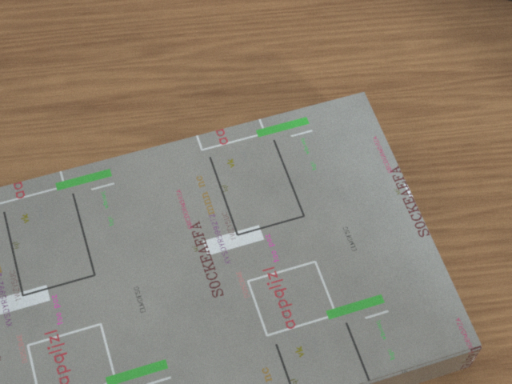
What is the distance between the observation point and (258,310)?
0.391m

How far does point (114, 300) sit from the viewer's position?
1.286 ft

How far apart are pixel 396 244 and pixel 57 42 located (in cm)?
20.5

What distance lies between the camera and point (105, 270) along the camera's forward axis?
399mm

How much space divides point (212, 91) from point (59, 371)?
16.4 centimetres

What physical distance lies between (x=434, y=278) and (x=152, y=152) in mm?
135

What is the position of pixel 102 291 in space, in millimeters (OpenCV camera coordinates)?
(-63, 41, 394)

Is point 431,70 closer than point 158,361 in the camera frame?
No

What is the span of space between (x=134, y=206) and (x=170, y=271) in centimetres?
3.5

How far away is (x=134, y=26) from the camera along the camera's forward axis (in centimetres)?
49.2

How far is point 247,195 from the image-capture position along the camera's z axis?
16.43 inches

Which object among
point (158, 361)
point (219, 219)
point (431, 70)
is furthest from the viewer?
point (431, 70)

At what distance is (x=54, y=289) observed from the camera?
39.4 cm

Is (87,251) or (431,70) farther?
(431,70)

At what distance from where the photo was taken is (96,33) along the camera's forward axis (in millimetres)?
490

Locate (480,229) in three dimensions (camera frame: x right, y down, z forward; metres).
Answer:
(0.103, 0.017, 0.438)

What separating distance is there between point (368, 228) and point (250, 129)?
0.071 metres

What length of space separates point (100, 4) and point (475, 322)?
9.82 inches

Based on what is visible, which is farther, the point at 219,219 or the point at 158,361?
the point at 219,219

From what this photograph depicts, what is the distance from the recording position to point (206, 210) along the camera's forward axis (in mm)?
413

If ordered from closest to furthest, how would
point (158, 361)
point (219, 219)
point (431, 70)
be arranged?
point (158, 361)
point (219, 219)
point (431, 70)

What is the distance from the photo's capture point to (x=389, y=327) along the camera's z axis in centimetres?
38.8

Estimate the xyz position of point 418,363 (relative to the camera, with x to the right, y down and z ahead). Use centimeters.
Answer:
(6.5, 6.8, 38.1)
